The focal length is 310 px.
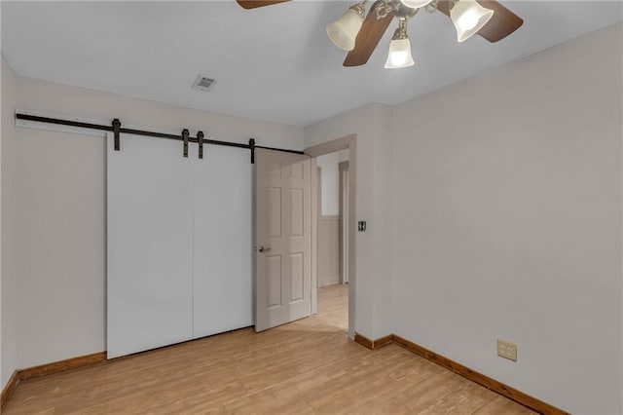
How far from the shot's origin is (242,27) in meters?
1.78

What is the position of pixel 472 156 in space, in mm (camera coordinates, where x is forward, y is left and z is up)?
(2438, -1269, 402)

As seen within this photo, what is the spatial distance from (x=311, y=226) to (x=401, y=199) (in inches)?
49.7

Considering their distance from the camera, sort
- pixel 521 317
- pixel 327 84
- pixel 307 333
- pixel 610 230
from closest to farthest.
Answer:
pixel 610 230
pixel 521 317
pixel 327 84
pixel 307 333

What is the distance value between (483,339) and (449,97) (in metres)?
1.94

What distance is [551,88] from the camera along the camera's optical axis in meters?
2.00

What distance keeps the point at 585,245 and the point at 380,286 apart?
1609 mm

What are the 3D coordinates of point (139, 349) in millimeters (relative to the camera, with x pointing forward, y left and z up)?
(2840, 1576, -1299)

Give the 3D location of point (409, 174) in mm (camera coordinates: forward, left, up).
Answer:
(2943, -930, 310)

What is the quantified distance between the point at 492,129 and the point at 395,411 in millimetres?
2101

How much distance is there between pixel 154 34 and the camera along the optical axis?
184 cm

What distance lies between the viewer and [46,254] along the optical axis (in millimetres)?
2457

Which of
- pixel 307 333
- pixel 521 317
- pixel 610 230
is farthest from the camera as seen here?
pixel 307 333

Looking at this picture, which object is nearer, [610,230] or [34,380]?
[610,230]

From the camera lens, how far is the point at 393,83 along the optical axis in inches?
101

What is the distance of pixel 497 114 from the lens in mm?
2273

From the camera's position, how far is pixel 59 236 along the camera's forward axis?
2.51 metres

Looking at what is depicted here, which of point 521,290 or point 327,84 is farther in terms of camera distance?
point 327,84

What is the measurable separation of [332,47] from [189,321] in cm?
280

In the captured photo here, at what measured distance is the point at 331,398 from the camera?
7.13 ft

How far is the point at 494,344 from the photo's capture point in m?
2.28

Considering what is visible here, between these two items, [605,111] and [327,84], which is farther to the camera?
[327,84]

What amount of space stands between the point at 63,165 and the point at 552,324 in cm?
377
